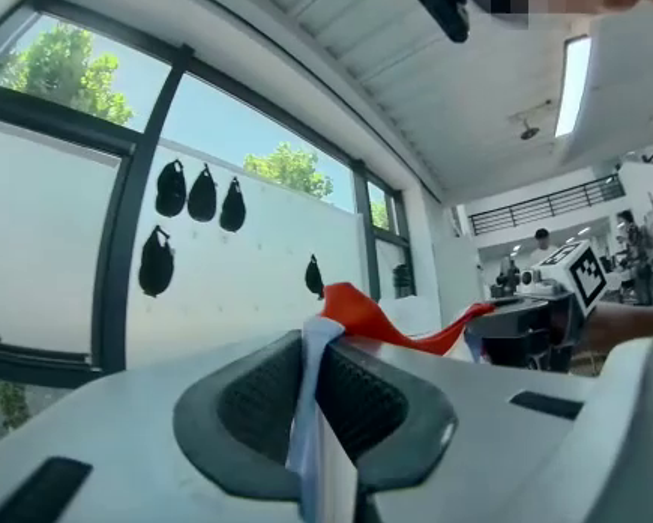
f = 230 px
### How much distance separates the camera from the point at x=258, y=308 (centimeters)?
109.5 cm.

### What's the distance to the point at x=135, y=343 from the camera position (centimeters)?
About 65.8 cm.

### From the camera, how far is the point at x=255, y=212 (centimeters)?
Around 114.4 cm.

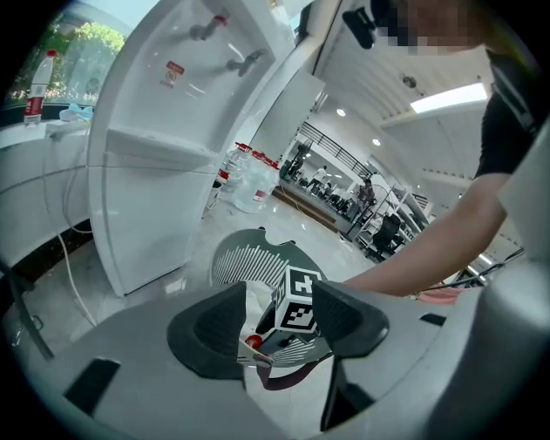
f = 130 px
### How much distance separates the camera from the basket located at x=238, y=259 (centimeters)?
39.8 cm.

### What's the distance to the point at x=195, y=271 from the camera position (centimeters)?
About 46.6 cm.

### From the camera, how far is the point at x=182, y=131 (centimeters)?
Around 20.3 cm.

